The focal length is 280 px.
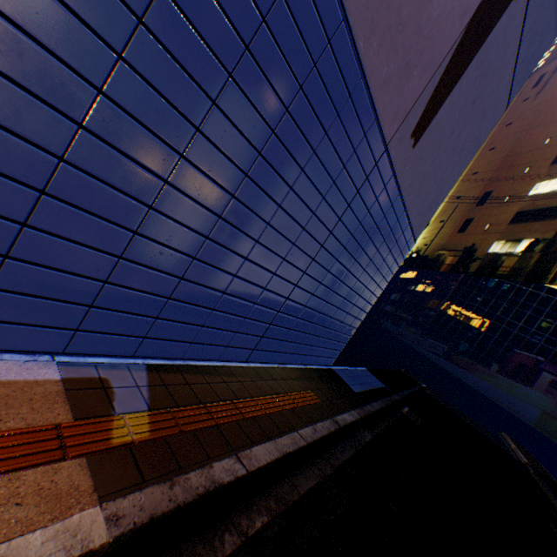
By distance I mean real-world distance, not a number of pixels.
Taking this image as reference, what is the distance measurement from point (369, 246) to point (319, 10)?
14.1ft

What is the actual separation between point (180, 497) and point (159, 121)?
3.00 m

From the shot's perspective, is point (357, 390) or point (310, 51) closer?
point (310, 51)

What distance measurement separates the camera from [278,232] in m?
3.96

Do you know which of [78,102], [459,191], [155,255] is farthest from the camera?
[459,191]

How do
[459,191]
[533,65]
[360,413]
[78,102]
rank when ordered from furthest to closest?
[459,191], [533,65], [360,413], [78,102]

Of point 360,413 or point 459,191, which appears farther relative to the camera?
point 459,191

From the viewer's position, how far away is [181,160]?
2570 millimetres

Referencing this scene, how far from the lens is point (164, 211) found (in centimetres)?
270

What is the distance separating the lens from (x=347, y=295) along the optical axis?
6.74 m

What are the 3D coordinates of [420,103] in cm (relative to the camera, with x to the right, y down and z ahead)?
(246, -304, 482)

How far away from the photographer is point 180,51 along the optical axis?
216 cm

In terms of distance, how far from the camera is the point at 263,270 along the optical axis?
4133 mm

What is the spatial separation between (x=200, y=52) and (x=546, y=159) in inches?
1467

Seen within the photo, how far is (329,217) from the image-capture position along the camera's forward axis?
4613mm

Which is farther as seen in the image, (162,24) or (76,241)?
(76,241)

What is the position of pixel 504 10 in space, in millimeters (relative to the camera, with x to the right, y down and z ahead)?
(4219, -5000, 5203)

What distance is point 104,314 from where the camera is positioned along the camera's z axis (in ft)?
9.16

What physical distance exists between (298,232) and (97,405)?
318cm

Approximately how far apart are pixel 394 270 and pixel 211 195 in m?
6.69

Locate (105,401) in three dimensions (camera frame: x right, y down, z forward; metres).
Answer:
(-1.58, 1.12, 2.54)

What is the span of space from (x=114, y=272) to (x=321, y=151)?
2915 millimetres

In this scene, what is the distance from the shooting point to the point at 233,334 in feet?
14.5
